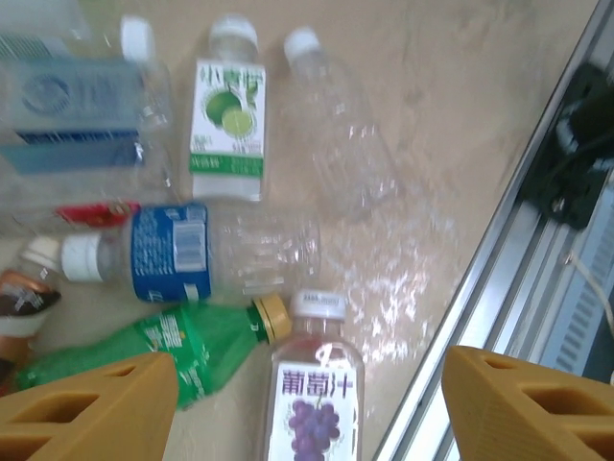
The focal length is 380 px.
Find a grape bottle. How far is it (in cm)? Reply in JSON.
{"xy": [312, 394], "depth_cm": 23.9}
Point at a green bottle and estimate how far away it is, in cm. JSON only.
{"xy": [183, 351], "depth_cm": 21.5}
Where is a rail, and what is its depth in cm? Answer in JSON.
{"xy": [518, 250], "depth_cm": 34.1}
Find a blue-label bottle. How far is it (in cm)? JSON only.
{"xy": [183, 252], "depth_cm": 22.6}
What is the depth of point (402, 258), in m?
0.319
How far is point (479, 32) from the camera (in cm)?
40.2
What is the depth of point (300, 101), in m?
0.305
